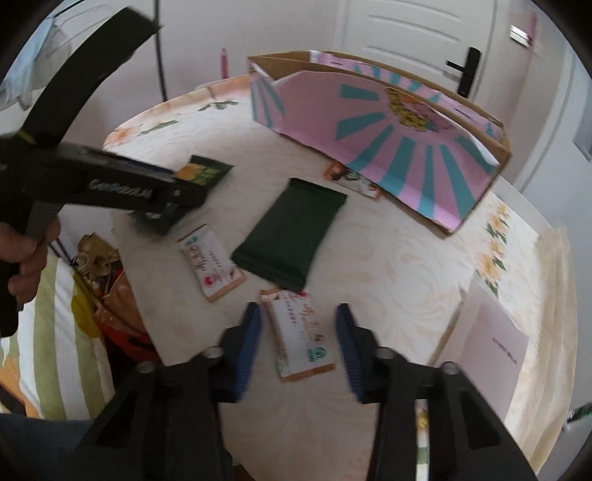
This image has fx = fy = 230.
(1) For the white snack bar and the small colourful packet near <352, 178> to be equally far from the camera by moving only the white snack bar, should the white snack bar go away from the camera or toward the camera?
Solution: away from the camera
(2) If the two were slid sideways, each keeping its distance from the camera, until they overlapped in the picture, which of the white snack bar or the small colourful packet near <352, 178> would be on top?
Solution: the white snack bar
